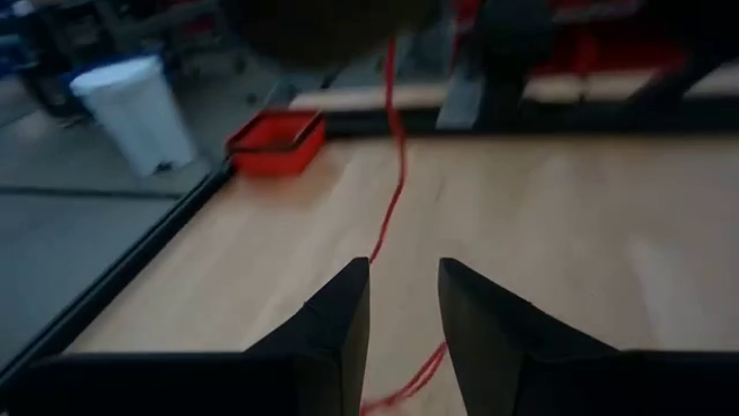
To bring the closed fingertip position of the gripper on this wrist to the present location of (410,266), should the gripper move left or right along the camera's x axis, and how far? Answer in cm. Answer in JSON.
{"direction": "right", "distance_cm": 2.5}

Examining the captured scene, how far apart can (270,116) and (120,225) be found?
178.6 centimetres

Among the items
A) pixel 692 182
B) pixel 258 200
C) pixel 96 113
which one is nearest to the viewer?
pixel 692 182

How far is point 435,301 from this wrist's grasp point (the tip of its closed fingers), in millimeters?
210

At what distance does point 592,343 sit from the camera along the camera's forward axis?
6.1 cm

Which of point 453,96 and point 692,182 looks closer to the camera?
point 692,182

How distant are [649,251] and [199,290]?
407 millimetres

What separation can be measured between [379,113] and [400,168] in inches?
5.43

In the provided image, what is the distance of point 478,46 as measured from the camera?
423mm

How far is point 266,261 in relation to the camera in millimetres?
382

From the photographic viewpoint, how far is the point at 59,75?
2949 mm

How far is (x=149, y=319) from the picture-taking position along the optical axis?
0.35 meters

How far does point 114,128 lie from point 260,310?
2.32 m

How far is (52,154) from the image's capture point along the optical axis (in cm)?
288.9

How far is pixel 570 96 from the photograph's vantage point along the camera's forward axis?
0.50 meters

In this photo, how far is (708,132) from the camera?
1.356ft

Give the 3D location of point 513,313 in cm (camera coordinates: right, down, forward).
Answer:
(2.7, 2.0, 7.2)

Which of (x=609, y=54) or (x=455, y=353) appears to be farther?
(x=609, y=54)

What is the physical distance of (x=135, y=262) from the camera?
40.2 centimetres

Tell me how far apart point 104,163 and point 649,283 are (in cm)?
313.0

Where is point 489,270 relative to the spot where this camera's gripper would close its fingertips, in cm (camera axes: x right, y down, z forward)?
(9.1, 3.2, 21.2)

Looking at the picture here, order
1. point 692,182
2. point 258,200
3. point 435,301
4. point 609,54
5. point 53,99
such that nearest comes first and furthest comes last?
1. point 435,301
2. point 692,182
3. point 258,200
4. point 609,54
5. point 53,99

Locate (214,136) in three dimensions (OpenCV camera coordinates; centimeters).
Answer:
(-111.8, -52.6, 263.9)

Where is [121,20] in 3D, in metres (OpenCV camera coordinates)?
(-1.886, -1.440, 2.786)

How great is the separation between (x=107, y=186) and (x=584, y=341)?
2808mm

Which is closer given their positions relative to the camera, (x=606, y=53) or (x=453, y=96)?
(x=453, y=96)

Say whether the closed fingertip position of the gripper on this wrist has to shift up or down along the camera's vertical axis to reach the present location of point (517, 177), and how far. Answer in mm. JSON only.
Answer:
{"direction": "up", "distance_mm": 57}
